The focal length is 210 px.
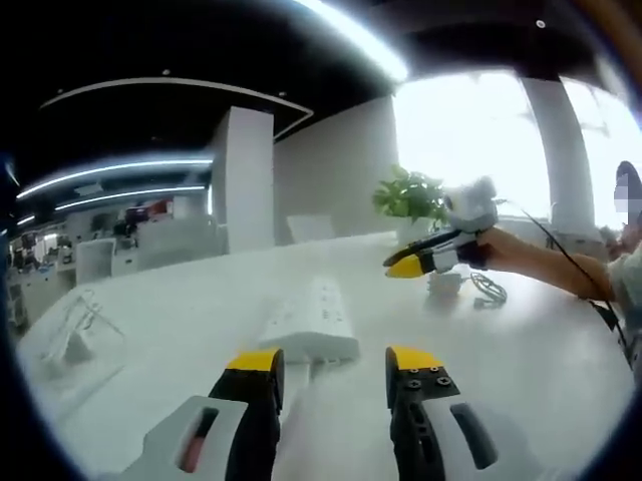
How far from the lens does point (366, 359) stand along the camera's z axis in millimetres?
170

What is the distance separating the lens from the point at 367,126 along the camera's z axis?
91.63 inches

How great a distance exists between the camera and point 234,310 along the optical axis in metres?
0.275

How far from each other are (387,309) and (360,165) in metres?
2.503

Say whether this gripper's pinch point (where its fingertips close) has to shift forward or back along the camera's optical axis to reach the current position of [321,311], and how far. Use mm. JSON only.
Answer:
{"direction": "forward", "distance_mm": 85}

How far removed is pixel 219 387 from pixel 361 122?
289.5cm

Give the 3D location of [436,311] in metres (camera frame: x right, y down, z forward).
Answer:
(0.143, 0.082, 0.251)

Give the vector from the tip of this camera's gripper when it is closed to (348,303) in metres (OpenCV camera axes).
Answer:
(0.029, 0.026, 0.177)

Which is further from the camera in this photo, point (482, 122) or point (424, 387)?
point (482, 122)

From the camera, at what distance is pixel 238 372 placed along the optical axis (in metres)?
0.076

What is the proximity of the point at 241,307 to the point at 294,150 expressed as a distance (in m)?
3.329

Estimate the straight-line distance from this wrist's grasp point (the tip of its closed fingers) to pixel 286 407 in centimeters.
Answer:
6.5

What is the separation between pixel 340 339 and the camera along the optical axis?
0.555ft

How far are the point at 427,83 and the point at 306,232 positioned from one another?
2.256 metres

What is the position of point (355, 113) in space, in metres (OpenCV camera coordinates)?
(0.338, -1.811, 2.382)

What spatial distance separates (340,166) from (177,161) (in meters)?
2.936

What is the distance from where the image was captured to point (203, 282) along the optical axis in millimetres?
407

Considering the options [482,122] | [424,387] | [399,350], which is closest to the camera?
[424,387]

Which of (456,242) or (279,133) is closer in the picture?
(456,242)

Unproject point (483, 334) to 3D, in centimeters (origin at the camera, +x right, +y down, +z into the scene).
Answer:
(17.0, 9.3, 17.8)

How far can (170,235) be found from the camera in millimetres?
799

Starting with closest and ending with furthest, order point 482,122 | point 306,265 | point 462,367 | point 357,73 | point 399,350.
point 399,350 → point 462,367 → point 306,265 → point 482,122 → point 357,73

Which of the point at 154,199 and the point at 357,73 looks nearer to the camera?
the point at 357,73

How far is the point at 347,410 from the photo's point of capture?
0.377 ft

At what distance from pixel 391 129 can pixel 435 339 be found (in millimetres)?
2554

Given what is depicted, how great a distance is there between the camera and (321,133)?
2.764 metres

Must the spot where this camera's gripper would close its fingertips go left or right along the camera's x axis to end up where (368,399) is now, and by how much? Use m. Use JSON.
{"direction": "right", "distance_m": 0.030}
